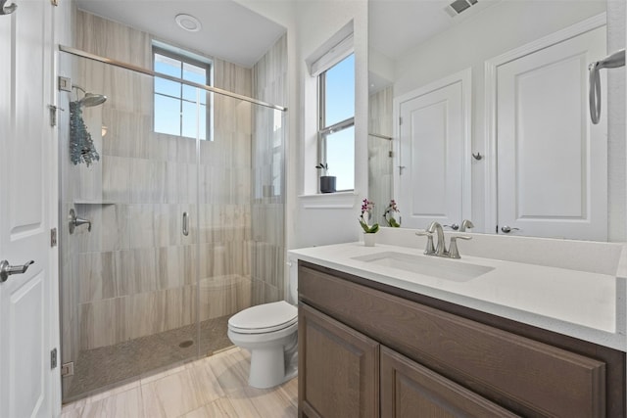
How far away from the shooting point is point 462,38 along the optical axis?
115cm

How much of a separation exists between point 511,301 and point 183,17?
274 centimetres

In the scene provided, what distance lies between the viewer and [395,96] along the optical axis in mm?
1443

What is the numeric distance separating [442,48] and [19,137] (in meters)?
1.80

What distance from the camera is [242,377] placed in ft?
5.43

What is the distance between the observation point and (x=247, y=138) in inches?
91.5

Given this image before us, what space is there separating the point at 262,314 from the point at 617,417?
1.53m

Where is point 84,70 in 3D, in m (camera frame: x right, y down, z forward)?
(-1.48, -0.89, 1.65)

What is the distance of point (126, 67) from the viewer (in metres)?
1.77

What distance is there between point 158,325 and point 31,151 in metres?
1.52

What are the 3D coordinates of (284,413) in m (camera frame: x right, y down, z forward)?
(-0.15, 1.09, 1.35)

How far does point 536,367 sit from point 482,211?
71 cm

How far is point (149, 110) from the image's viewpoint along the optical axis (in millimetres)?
1964

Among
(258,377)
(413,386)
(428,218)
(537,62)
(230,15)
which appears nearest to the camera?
(413,386)

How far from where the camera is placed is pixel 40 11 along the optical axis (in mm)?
1119

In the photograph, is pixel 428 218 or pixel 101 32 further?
pixel 101 32

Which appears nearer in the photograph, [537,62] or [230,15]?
[537,62]

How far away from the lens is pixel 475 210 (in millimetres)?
1109

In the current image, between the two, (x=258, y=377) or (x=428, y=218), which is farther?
(x=258, y=377)

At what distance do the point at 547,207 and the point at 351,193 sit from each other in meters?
0.98

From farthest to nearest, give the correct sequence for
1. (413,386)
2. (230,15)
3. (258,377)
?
(230,15), (258,377), (413,386)

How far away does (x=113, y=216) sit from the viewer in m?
1.86

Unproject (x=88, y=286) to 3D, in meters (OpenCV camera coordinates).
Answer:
(-1.58, 0.54, 1.79)
